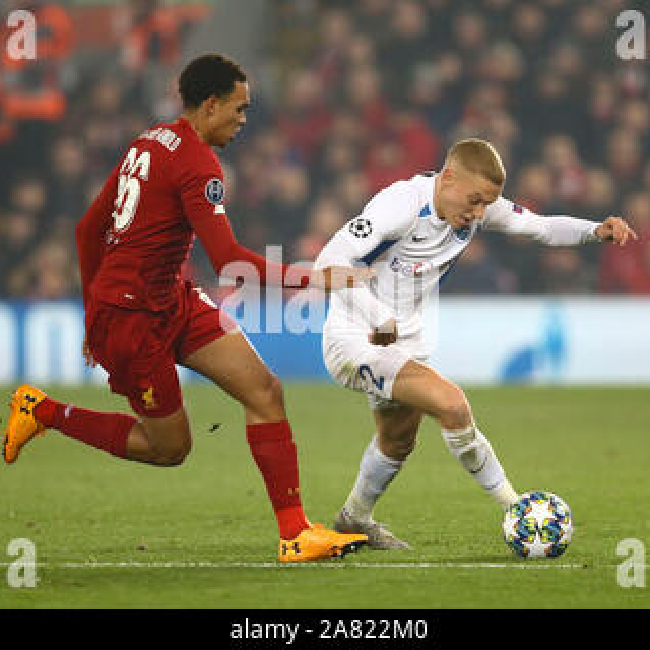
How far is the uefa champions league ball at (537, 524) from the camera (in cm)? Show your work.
Edge pixels: (501, 526), (573, 526)
Real span ≈ 28.3 cm
Span in pixels = 573 - 501 = 72 px
Focal length ≈ 3230 px
Depth = focal length × real span / span in pixels = 3230 × 28.3 / 72 = 1269.6 cm
